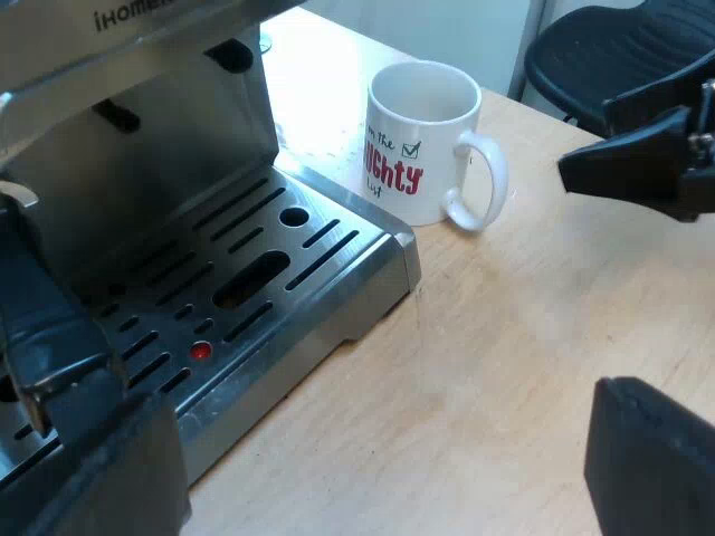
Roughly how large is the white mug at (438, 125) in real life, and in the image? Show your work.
Physical size ≈ 11.6 cm
Edges: (432, 222), (442, 64)
Size in pixels = √((442 - 432)² + (222 - 64)²) = 158 px
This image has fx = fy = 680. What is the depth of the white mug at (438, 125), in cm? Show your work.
Distance = focal length · physical size / size in pixels = 680 · 11.6 / 158 = 49.9 cm
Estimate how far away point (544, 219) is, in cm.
53.4
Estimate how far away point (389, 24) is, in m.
1.413
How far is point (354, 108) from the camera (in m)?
0.624
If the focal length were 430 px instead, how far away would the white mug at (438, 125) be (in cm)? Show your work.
Distance = focal length · physical size / size in pixels = 430 · 11.6 / 158 = 31.6 cm
